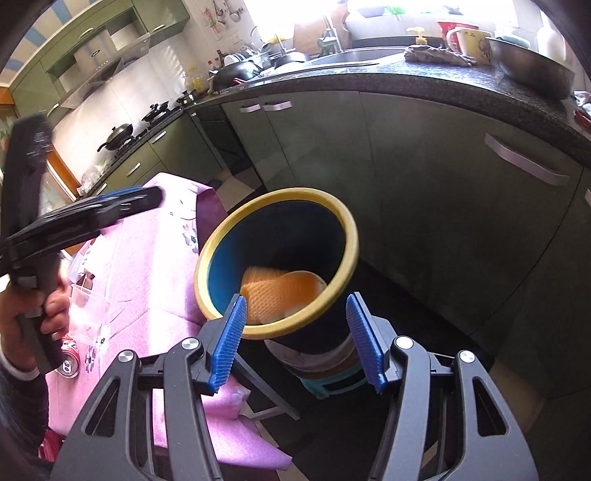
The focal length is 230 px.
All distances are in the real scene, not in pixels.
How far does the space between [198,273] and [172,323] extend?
8.5cm

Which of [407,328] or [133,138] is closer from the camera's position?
[407,328]

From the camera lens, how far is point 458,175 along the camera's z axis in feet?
0.977

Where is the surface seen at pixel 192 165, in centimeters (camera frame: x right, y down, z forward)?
(-85.9, -67.4, 173.5)

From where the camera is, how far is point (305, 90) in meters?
0.444

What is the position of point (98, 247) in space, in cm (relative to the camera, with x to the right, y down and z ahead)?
(-47.5, 0.8, 40.2)

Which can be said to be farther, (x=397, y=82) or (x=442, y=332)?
(x=442, y=332)

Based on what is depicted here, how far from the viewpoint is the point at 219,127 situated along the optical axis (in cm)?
110.7

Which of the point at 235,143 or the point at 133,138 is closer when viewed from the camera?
the point at 235,143

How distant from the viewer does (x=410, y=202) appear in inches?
17.70

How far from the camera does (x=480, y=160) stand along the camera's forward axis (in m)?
0.242

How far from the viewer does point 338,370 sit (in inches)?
18.50

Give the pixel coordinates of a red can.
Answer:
(70,359)

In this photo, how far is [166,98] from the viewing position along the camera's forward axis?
1.646m

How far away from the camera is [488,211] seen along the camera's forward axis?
28.1 cm

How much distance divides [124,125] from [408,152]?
2152mm

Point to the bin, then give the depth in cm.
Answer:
(277, 197), 36.3 cm

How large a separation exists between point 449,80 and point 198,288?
17.73 inches

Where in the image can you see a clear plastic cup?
(86,300)

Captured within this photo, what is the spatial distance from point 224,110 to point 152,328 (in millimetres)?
1007
